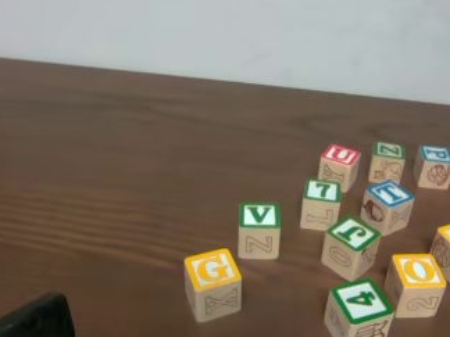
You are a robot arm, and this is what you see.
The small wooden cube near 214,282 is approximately 3 cm in width.
